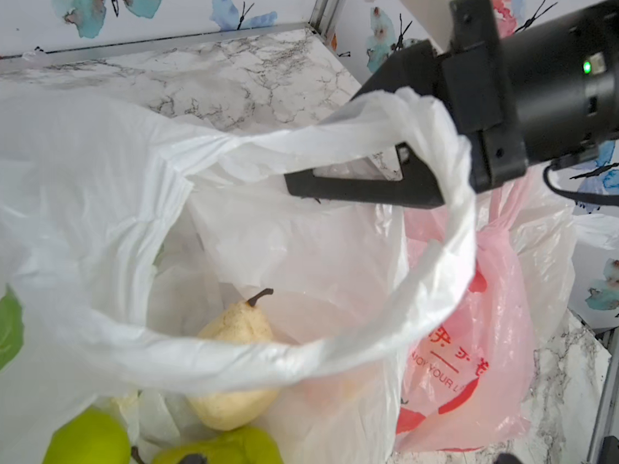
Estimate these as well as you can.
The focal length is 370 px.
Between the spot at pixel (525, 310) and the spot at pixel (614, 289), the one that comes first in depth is the spot at pixel (525, 310).
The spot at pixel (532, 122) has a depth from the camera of 142 mm.
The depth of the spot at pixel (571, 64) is 136 mm.
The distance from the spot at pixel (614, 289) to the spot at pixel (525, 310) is 415 mm.
